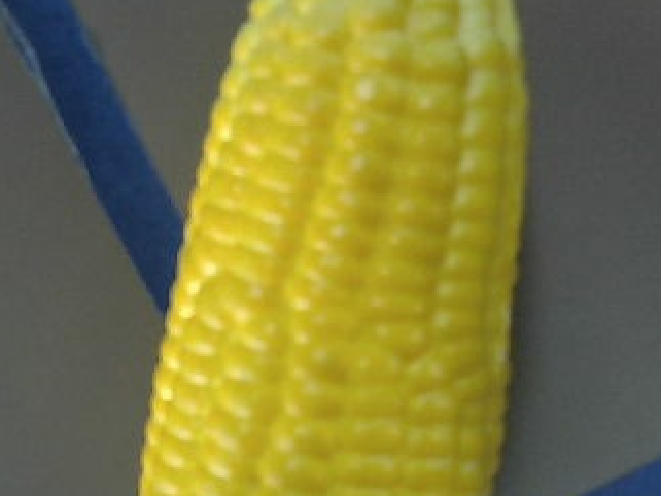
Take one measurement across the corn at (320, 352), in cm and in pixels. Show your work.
Actual size ≈ 4.6 cm
Edges: (167, 331), (505, 379)
Size in the image = √((505 − 167)² + (379 − 331)²) = 341 px
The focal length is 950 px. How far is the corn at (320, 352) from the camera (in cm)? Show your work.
Distance from the camera = focal length × actual size ÷ size in the image = 950 × 4.6 ÷ 341 = 12.8 cm
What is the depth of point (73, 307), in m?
0.171
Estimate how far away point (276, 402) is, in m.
0.121
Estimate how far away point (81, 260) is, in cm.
16.9
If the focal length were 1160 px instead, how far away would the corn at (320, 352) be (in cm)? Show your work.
Distance from the camera = focal length × actual size ÷ size in the image = 1160 × 4.6 ÷ 341 = 15.6 cm
